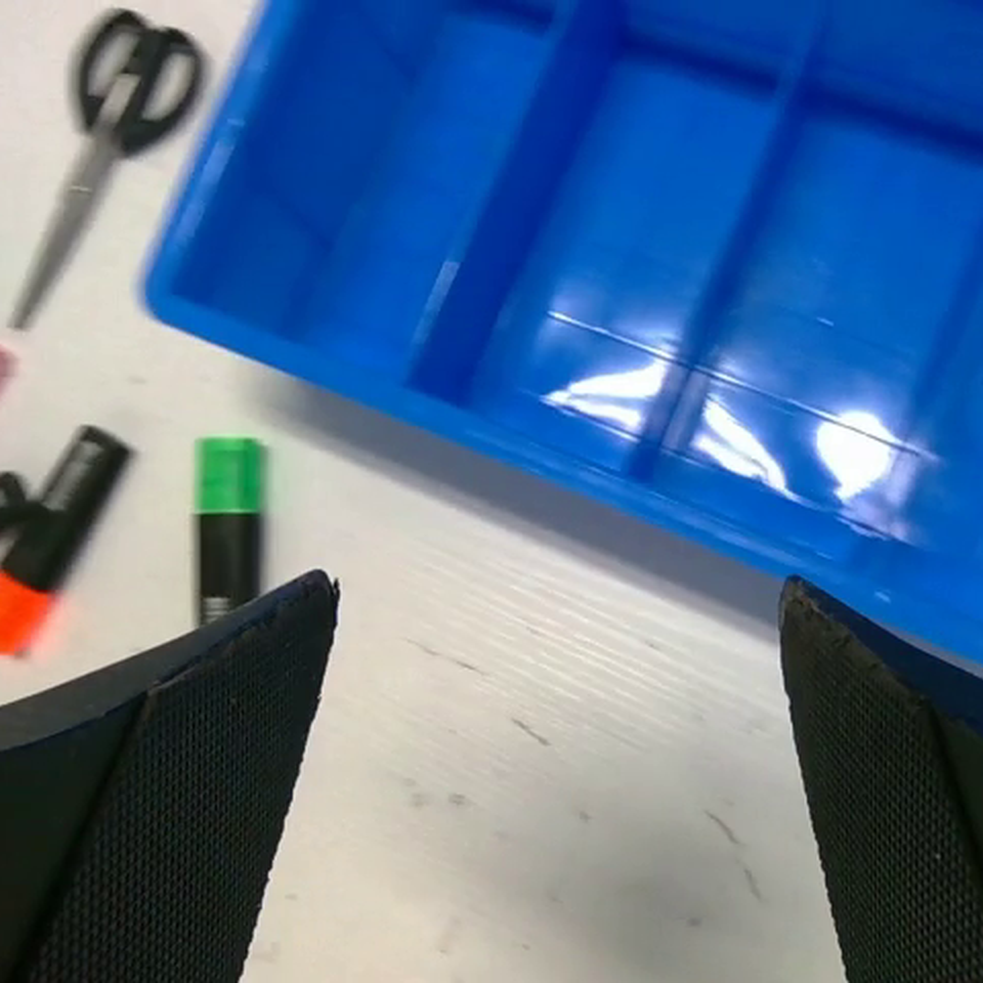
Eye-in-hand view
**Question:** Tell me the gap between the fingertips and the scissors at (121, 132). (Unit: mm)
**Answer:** The scissors at (121, 132) is 357 millimeters away.

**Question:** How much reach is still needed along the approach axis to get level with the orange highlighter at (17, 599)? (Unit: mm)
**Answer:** 102 millimeters.

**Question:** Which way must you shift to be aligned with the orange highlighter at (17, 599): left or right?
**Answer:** From what I can see, left.

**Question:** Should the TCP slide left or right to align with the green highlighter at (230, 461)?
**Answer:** Left, judging by the image.

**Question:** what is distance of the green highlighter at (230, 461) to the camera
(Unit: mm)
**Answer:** Close to 334 millimeters.

